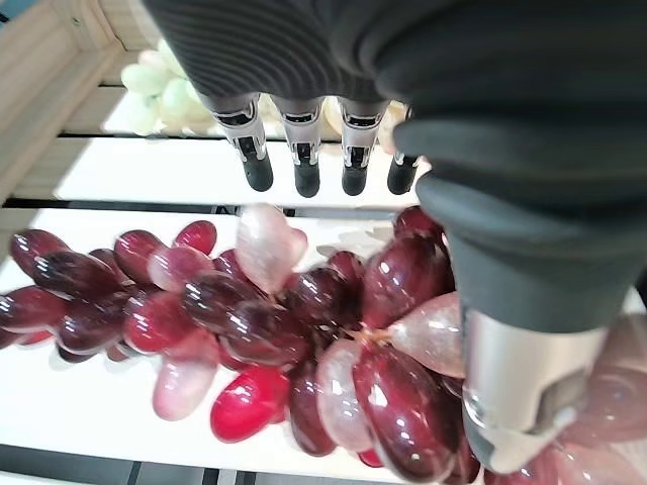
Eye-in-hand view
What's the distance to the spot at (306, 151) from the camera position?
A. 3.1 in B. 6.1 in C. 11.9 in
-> B. 6.1 in
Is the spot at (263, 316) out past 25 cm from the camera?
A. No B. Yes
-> A. No
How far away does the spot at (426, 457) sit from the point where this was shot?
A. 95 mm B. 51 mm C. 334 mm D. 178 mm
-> A. 95 mm
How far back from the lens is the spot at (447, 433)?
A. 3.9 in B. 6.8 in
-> A. 3.9 in
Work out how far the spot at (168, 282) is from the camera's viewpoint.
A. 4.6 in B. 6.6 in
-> B. 6.6 in
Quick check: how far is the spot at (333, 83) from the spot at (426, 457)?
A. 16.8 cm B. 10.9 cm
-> B. 10.9 cm
